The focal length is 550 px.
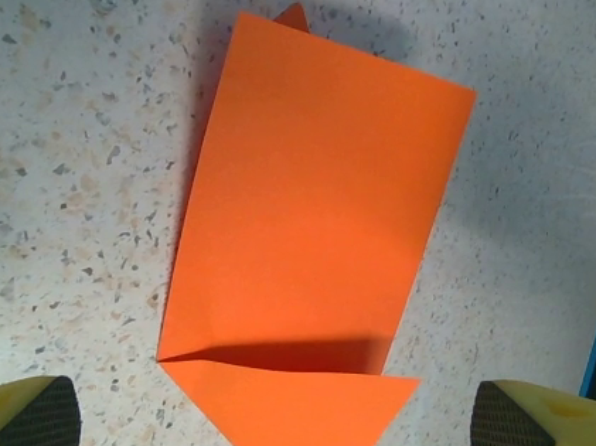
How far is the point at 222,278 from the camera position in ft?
0.528

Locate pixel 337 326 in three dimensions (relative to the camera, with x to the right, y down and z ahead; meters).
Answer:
(0.013, 0.036, 0.193)

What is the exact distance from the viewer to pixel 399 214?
19.1 cm

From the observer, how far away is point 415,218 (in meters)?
0.196

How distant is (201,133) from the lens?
0.494 feet

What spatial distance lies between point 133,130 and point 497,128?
0.224 m

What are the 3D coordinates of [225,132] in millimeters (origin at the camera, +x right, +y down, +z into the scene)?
(-19, -24, 147)

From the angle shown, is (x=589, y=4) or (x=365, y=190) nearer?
(x=365, y=190)

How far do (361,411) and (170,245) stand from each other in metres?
0.098

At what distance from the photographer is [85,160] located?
0.127 metres

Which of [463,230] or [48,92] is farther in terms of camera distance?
[463,230]

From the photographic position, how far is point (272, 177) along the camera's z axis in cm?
15.8

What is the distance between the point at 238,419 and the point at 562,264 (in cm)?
36.2

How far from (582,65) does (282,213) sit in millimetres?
317

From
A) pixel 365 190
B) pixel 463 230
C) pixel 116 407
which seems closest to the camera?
pixel 116 407

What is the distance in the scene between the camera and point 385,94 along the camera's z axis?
0.170 meters

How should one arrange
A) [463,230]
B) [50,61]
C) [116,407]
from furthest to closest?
[463,230] > [116,407] > [50,61]

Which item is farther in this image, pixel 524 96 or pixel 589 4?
pixel 589 4

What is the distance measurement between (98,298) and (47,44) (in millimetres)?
63

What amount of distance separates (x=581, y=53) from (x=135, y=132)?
34.7 cm

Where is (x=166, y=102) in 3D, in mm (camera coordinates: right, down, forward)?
(-34, -31, 140)

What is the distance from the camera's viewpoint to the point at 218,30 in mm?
147

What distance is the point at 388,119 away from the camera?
0.173 m
